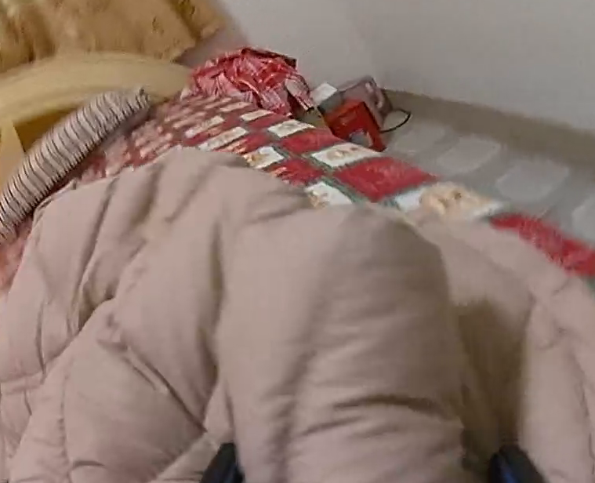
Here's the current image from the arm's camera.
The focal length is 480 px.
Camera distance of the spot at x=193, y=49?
That's 64.6 in.

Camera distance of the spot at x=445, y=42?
That's 52.3 in.

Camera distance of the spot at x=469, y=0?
That's 43.5 in.

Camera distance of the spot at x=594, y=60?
That's 33.9 in.

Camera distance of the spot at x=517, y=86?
That's 46.1 in.

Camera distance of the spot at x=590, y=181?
That's 43.6 in.

